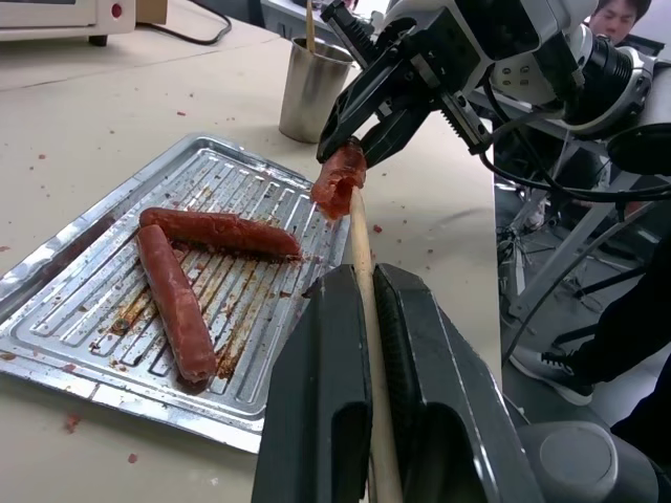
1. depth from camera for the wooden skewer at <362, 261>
approximately 0.107 metres
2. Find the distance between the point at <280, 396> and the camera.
approximately 0.064 metres
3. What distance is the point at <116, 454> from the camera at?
approximately 0.146 metres
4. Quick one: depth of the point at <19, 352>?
approximately 0.159 metres
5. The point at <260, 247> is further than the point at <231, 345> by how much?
approximately 0.053 metres
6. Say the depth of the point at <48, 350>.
approximately 0.164 metres
